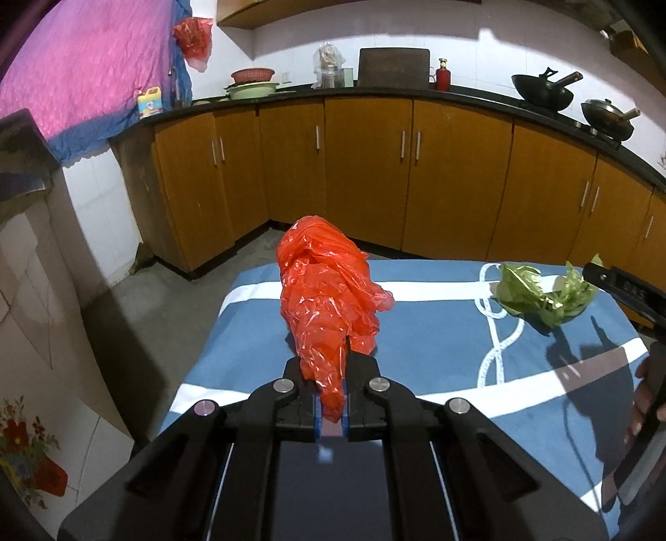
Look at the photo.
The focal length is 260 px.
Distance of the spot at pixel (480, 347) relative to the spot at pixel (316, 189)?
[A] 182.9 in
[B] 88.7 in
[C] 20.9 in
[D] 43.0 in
[D] 43.0 in

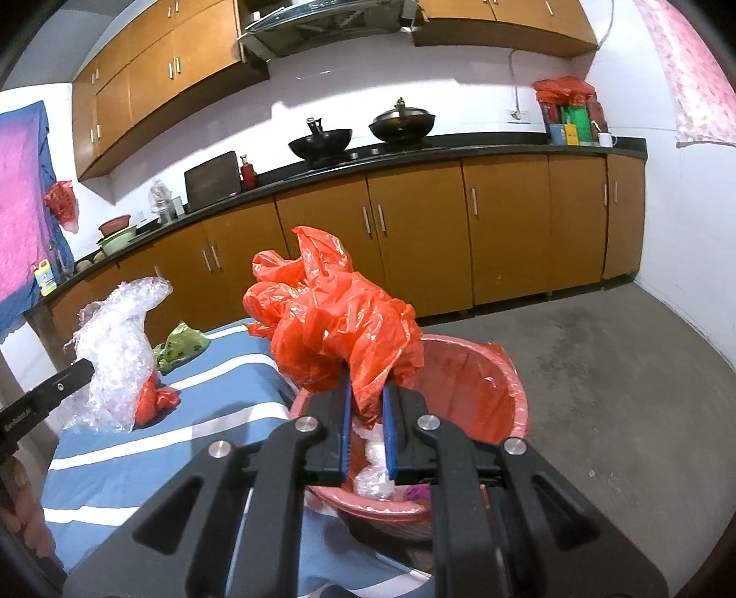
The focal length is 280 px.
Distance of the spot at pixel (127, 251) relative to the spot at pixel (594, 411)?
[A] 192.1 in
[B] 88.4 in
[B] 88.4 in

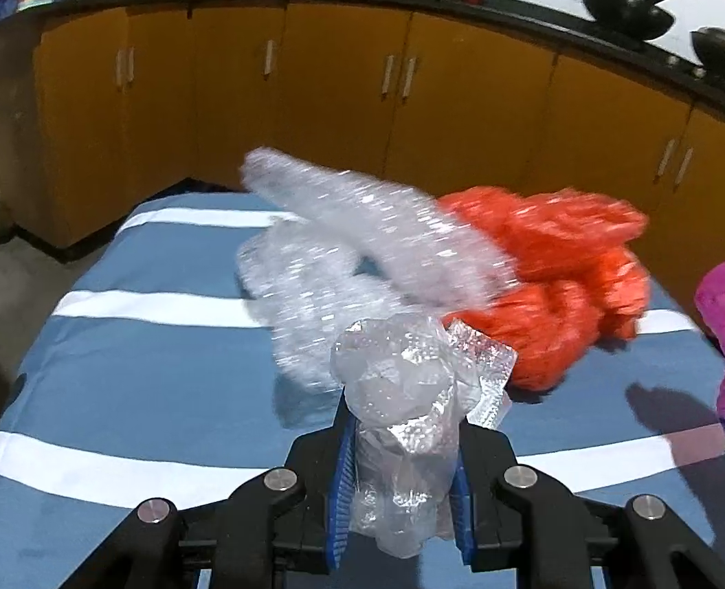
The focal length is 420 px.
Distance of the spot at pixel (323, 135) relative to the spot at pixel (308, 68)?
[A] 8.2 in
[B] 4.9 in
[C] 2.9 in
[A] 8.2 in

